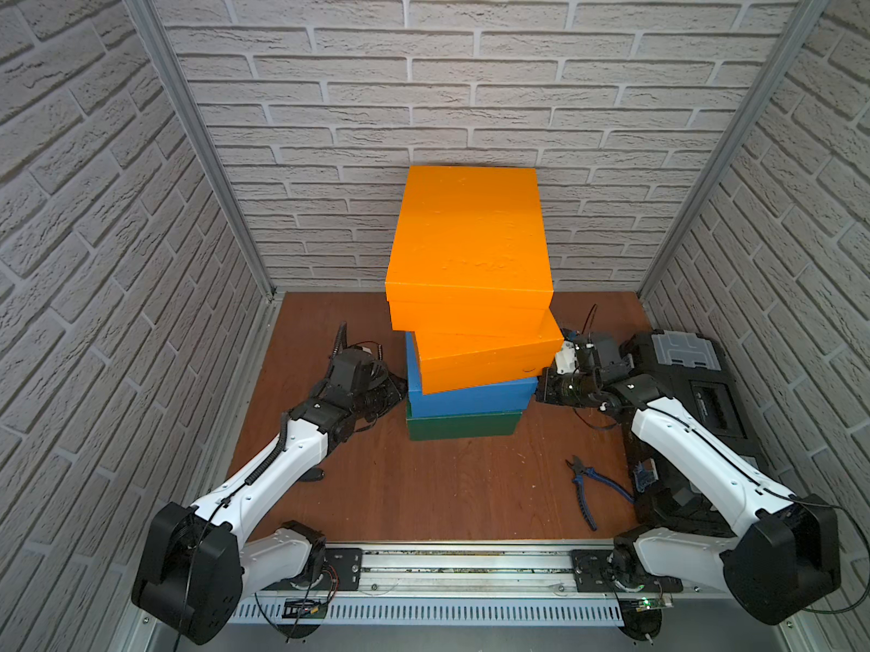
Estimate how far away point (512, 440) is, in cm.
93.1
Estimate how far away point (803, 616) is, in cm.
73.0
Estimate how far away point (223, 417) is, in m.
1.010
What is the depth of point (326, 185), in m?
1.001
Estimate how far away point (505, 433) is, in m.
0.933
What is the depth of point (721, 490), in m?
0.460
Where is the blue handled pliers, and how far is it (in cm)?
(580, 470), 87.2 cm
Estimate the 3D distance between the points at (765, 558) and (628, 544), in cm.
29.1
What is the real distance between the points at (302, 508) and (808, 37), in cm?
133.7
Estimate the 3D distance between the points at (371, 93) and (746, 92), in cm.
78.5
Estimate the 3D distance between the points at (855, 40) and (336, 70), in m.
0.896
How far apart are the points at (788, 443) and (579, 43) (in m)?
0.869
